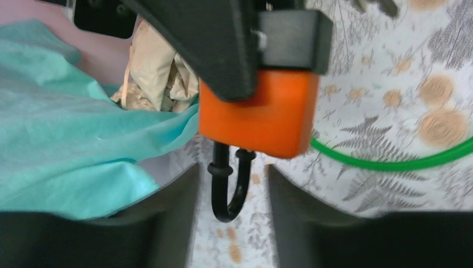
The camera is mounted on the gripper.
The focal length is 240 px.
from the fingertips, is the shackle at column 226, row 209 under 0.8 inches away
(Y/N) N.
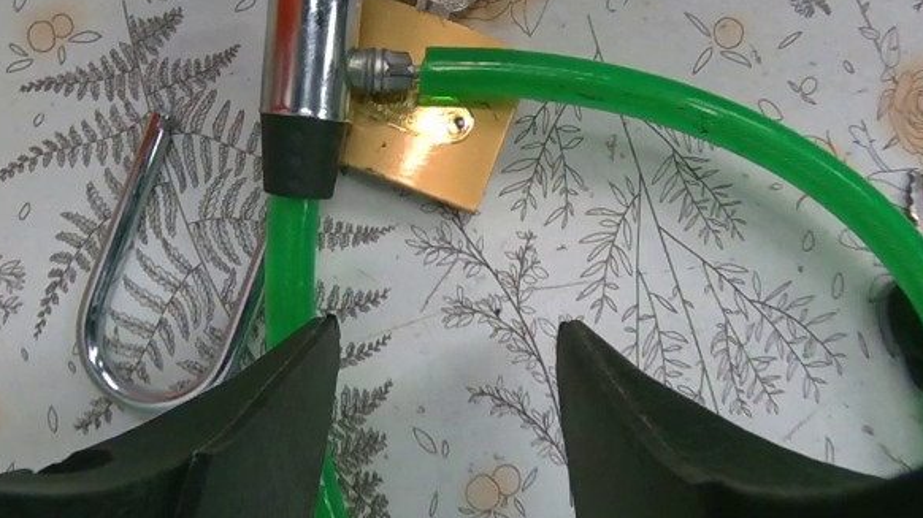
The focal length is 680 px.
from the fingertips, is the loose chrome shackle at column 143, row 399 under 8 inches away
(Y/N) Y.
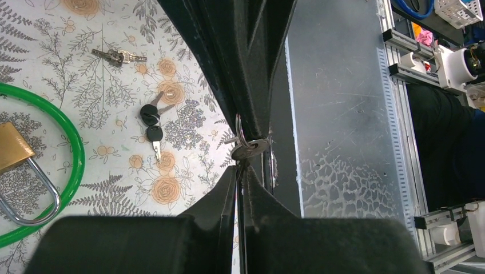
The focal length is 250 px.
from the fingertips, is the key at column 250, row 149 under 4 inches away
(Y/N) Y.
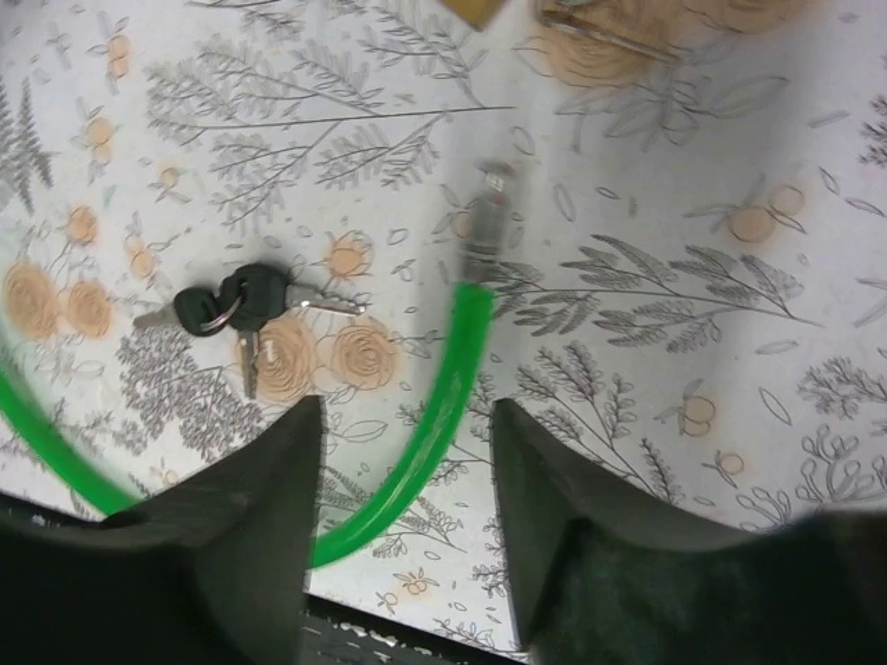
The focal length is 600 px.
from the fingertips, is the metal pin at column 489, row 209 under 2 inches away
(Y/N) N.
